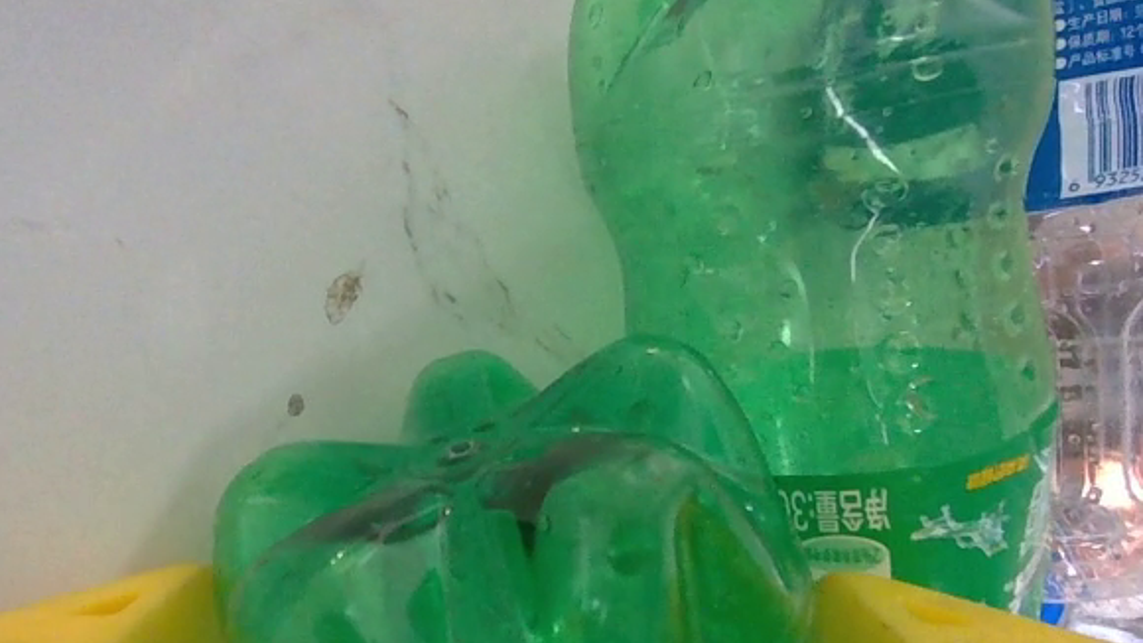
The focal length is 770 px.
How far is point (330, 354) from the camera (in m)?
0.104
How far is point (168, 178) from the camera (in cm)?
9.0
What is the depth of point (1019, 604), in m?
0.098
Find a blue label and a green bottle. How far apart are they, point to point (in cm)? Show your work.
Blue label: pixel (1088, 158), depth ≈ 12.0 cm
Green bottle: pixel (812, 105), depth ≈ 8.8 cm
Gap in the image plane ≈ 5.6 cm
Depth gap = 12.0 − 8.8 = 3.2 cm
Straight-line distance = √(gap in the image plane² + depth gap²) = √(5.6² + 3.2²) = 6.4 cm
